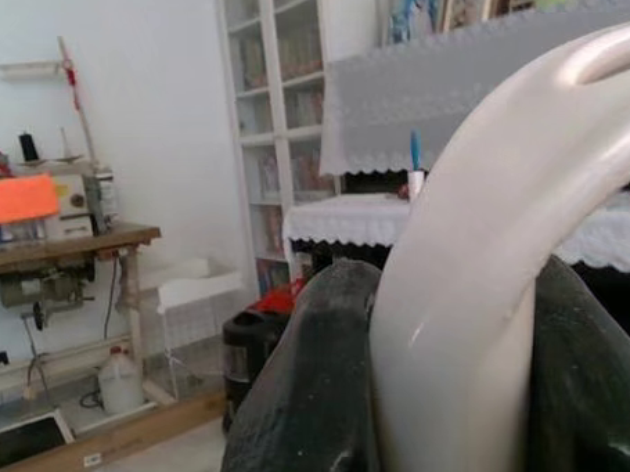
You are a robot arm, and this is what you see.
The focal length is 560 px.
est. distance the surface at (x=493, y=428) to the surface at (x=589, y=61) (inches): 2
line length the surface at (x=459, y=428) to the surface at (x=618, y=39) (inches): 2
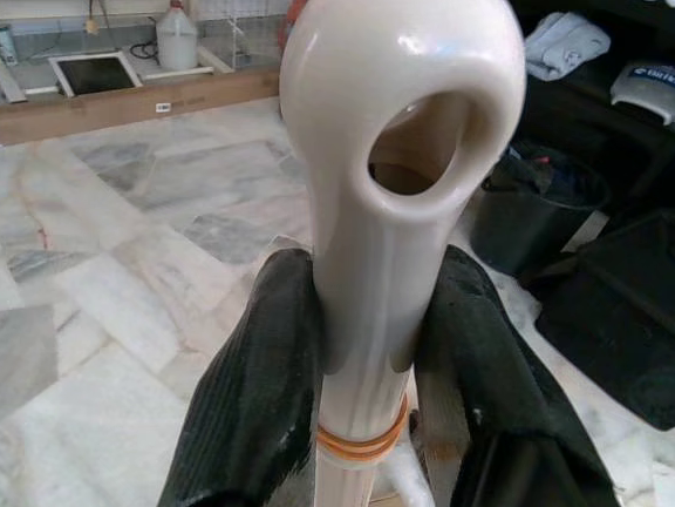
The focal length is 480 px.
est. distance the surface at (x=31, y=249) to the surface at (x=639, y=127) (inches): 57
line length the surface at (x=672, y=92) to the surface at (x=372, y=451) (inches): 54
